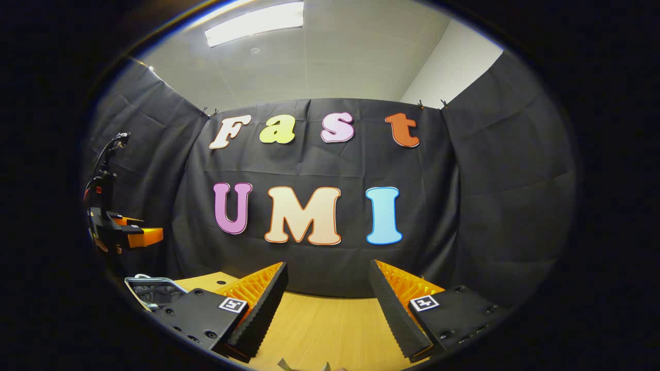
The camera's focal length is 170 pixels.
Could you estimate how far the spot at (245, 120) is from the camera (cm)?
About 94.0 cm
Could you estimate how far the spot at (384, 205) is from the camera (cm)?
About 76.9 cm
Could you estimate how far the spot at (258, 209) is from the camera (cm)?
About 76.3 cm
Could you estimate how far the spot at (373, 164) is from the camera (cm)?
About 82.9 cm
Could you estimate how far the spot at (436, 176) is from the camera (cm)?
About 77.1 cm
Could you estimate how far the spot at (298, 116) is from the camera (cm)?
About 93.5 cm
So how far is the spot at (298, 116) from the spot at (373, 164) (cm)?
About 58.0 cm
